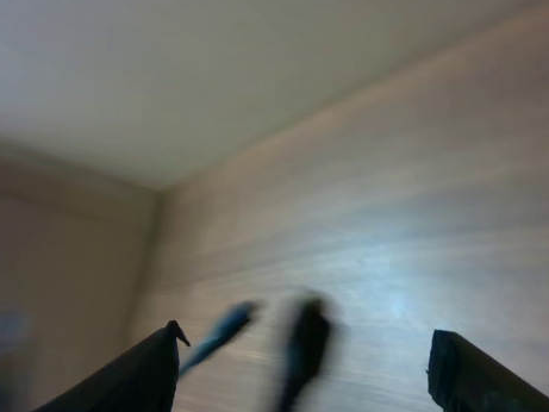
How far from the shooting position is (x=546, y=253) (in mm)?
300

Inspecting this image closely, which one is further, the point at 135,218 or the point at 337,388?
the point at 135,218

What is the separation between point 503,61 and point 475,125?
7.2 cm

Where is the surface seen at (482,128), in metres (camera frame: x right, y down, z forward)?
(0.214, -0.080, 0.376)

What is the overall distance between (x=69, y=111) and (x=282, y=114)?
391 millimetres

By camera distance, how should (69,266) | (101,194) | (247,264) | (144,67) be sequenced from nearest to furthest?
(144,67)
(247,264)
(69,266)
(101,194)

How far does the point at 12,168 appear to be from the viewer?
2.993 ft

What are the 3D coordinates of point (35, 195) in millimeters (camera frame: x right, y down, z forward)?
(-541, -23, 925)

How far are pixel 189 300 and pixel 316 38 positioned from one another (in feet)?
1.775

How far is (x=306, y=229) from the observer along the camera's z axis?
55.4cm

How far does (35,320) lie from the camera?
883 millimetres

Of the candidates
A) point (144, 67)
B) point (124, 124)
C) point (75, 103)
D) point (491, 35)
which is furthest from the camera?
point (124, 124)

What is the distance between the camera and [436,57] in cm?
45.1

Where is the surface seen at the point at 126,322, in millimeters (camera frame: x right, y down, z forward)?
(-364, 290, 994)

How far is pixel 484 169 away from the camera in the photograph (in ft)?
1.194

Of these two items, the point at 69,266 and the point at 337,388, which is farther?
the point at 69,266

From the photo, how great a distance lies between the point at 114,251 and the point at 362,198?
0.738 m

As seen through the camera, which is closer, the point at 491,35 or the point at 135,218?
the point at 491,35

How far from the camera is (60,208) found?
0.950 meters

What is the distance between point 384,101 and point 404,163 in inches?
4.12

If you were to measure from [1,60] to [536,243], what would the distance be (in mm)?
736

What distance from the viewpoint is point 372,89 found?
528 mm

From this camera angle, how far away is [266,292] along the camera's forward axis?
58.9 centimetres
